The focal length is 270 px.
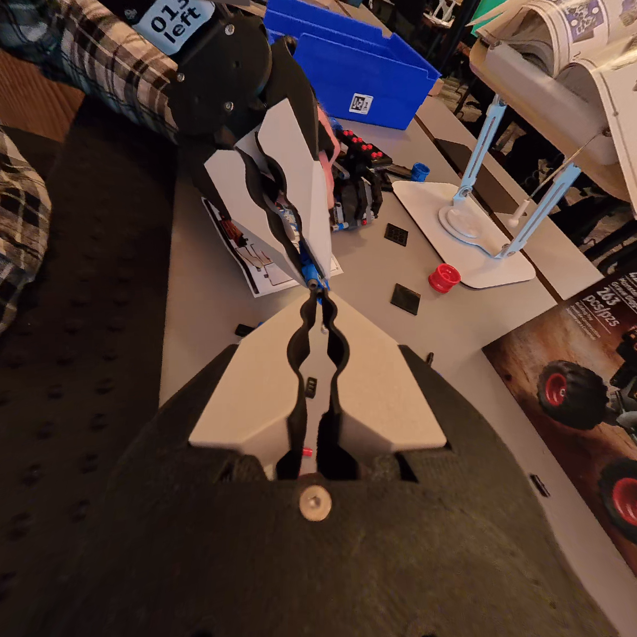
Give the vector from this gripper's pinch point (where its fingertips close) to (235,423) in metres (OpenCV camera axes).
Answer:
(-0.022, 0.041, -0.085)

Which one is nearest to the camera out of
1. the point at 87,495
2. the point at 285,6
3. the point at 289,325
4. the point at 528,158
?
the point at 289,325

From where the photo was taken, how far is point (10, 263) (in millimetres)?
170

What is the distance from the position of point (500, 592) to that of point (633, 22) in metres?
0.428

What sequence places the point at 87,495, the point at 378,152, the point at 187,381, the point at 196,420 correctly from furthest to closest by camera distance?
1. the point at 378,152
2. the point at 187,381
3. the point at 87,495
4. the point at 196,420

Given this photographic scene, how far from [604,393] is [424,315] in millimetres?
151

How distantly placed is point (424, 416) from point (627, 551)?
30.1cm

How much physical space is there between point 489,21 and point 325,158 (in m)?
0.378

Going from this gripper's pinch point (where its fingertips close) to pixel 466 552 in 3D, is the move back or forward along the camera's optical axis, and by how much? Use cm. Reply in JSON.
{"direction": "back", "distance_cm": 10.9}

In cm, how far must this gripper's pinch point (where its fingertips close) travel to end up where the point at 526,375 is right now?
23.5

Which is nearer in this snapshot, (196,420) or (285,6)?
(196,420)

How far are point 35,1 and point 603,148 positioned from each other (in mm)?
486

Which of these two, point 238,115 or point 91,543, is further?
point 238,115

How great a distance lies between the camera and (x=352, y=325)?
4.12 inches

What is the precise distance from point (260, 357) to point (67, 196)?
0.269 metres

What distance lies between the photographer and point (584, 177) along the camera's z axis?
1.623m

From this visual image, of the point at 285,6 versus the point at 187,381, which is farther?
the point at 285,6

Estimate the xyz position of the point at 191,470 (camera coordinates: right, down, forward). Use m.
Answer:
(-0.027, 0.033, 0.058)

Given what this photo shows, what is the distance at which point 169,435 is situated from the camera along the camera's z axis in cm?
6.5

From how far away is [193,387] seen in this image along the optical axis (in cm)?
7.7

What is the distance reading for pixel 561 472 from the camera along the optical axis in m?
0.240

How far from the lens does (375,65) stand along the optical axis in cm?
45.4

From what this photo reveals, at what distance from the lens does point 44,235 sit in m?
0.200

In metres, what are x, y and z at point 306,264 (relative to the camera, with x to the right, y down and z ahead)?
(-0.007, -0.032, 0.157)

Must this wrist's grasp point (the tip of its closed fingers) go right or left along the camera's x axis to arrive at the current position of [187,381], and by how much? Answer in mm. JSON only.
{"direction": "left", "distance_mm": 97}

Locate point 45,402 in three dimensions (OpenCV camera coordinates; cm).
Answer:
(-15.6, 4.8, 15.3)

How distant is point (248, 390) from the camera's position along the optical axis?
7.7 centimetres
